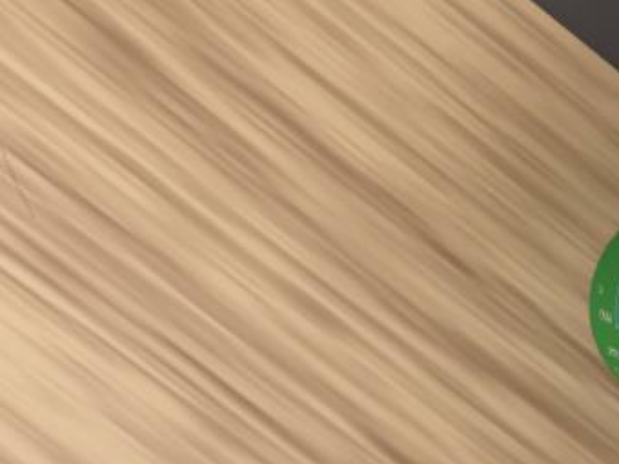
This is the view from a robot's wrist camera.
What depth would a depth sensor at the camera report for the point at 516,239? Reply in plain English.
Somewhere near 0.284 meters.
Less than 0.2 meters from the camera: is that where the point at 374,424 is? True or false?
False
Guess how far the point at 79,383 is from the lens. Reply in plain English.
Roughly 0.285 meters.
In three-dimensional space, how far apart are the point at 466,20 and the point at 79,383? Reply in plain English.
I get 0.162 meters.
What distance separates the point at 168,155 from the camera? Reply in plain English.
Somewhere near 0.283 meters.
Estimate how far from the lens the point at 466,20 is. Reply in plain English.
It's 0.282 meters away.
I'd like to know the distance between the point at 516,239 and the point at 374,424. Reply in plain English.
It's about 0.072 meters.
